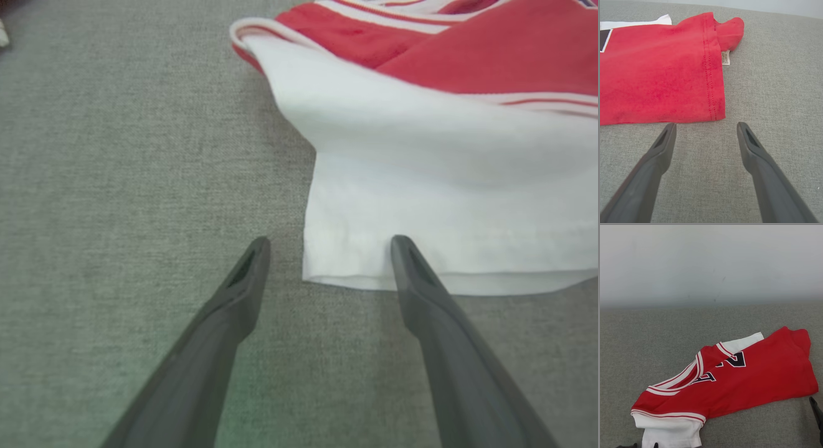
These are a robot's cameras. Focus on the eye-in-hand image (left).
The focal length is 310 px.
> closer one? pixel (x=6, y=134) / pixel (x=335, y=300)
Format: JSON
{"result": "pixel (x=335, y=300)"}
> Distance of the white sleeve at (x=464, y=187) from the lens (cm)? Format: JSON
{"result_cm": 11}
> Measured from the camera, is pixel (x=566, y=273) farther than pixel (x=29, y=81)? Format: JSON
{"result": false}
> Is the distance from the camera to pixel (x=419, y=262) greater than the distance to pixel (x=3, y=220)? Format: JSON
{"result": false}
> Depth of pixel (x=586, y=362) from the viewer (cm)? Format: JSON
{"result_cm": 9}
